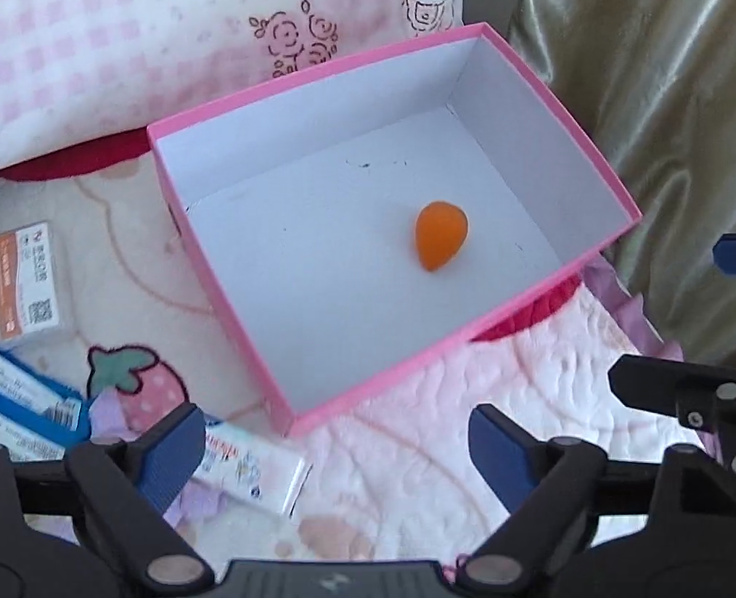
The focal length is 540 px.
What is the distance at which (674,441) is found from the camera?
0.411 meters

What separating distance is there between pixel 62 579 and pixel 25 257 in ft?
1.159

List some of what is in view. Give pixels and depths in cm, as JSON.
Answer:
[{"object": "orange-and-white pack", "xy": [27, 293], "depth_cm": 32.6}, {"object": "white tube", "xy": [251, 471], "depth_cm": 33.1}]

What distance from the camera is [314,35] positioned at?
0.429 metres

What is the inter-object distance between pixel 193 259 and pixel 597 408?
0.335 meters

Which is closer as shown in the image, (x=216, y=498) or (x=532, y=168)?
(x=216, y=498)

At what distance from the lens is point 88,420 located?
318mm

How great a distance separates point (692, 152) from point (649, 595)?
0.773 metres

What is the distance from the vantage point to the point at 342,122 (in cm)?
42.7

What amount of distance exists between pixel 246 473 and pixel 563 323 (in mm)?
279

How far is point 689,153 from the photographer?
2.154 ft

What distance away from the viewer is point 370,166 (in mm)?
454

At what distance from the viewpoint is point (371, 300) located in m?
0.412

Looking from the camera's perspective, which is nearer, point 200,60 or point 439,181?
point 200,60

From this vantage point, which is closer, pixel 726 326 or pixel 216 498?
pixel 216 498

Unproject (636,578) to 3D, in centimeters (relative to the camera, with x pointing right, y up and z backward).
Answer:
(3.5, -3.6, -5.6)

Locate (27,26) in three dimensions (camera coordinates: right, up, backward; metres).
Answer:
(-0.224, 0.182, -0.276)

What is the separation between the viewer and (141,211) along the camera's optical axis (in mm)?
395
